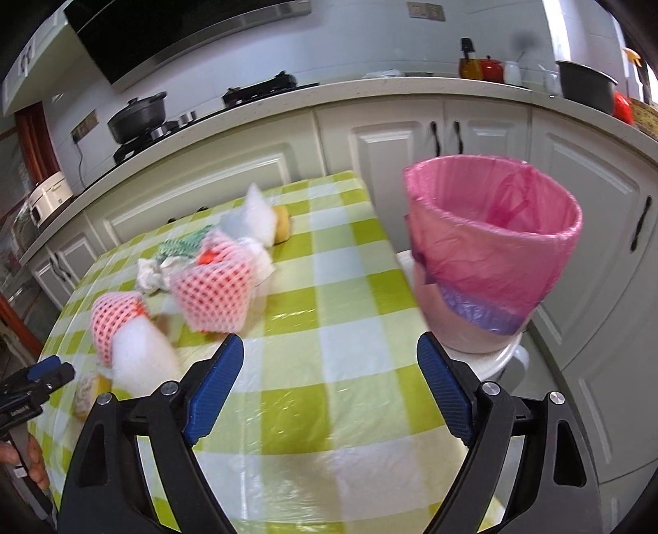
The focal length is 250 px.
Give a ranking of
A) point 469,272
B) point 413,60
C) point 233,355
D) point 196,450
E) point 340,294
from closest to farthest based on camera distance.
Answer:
point 233,355
point 196,450
point 469,272
point 340,294
point 413,60

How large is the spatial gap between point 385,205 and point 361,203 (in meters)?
0.234

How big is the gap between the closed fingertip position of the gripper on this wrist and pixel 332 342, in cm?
9.5

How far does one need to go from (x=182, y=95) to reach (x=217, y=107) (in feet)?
0.632

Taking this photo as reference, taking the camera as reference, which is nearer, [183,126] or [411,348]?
[411,348]

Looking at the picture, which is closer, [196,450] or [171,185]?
[196,450]

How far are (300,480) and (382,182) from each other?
1.928 ft

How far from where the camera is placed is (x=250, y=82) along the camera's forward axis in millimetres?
796

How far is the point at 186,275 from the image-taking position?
0.212 m

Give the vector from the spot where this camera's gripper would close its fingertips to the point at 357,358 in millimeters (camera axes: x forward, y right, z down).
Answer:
(74, 22, 36)

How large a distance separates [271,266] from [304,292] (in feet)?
0.204

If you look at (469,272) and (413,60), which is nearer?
(469,272)

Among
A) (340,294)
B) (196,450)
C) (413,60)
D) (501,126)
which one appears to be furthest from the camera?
(413,60)

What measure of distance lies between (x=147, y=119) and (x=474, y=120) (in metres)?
0.974

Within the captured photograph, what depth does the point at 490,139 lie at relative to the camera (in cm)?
50.0

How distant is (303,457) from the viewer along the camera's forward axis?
5.77 inches

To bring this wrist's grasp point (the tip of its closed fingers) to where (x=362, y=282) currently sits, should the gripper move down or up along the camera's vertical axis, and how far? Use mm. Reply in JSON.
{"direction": "up", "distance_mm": 24}

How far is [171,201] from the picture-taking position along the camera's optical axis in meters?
0.536

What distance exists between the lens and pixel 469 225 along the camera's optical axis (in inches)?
7.49

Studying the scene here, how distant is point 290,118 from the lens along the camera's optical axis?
452mm

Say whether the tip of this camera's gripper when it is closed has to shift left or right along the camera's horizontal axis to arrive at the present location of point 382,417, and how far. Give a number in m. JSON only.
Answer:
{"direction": "right", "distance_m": 0.037}

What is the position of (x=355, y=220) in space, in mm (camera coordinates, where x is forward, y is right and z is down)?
(365, 37, -74)

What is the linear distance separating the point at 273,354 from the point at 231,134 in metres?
0.464

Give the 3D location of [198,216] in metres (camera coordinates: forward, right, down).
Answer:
(0.522, -0.307, -0.127)

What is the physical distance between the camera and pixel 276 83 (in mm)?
552

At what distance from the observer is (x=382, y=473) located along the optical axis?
0.422 ft

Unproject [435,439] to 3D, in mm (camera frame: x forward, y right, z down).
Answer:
(139, 74, 119)
